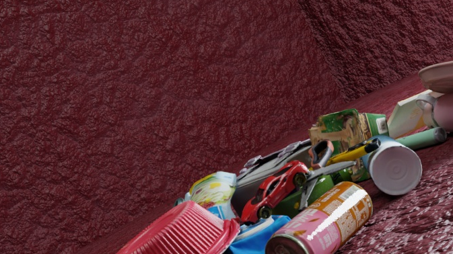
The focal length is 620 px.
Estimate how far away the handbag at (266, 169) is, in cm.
114.6
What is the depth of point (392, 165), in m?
0.84
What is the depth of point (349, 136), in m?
1.00
